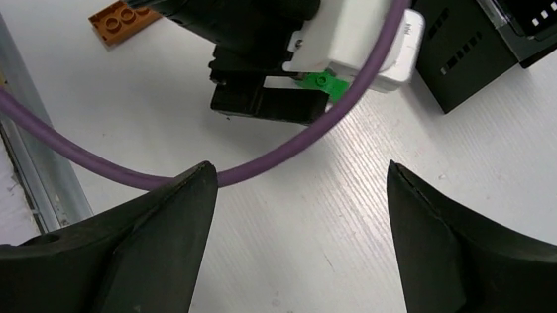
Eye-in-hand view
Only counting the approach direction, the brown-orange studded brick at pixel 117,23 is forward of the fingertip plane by 23.0cm.
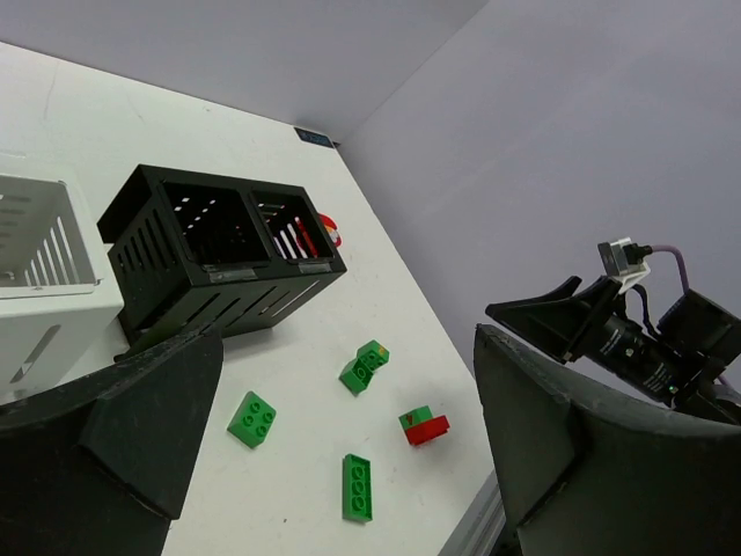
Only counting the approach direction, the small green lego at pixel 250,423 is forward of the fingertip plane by 8.2cm.
